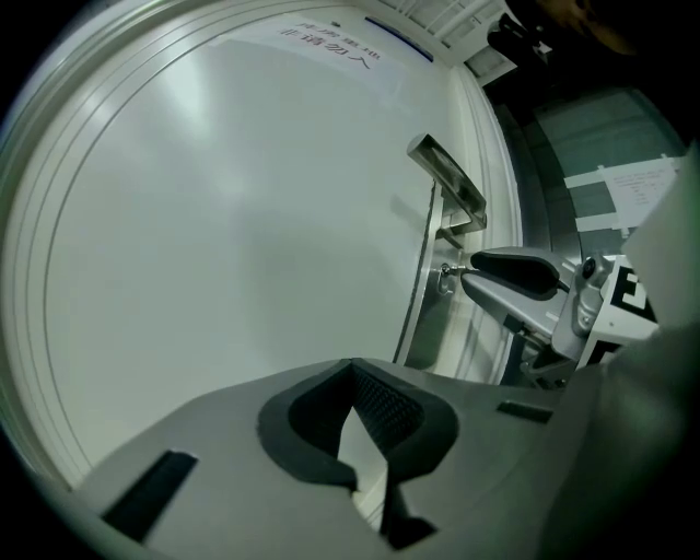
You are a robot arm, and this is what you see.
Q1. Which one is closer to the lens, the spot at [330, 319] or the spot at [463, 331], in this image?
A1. For the spot at [330, 319] versus the spot at [463, 331], closer to the camera is the spot at [330, 319].

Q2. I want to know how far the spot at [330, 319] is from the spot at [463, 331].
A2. The straight-line distance between the spot at [330, 319] and the spot at [463, 331] is 7.1 inches.

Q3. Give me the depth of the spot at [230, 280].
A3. The estimated depth of the spot at [230, 280] from the camera is 4.4 inches.

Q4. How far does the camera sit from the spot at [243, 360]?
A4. The spot at [243, 360] is at a depth of 4.5 inches.

